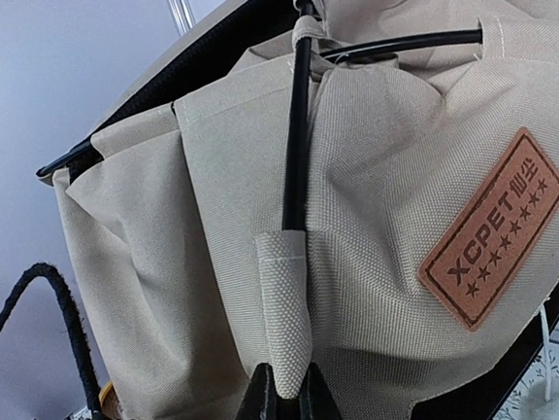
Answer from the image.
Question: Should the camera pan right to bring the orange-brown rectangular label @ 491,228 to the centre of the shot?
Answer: Yes.

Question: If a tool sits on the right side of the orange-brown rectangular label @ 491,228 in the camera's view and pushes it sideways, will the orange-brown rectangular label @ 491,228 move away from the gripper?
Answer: No.

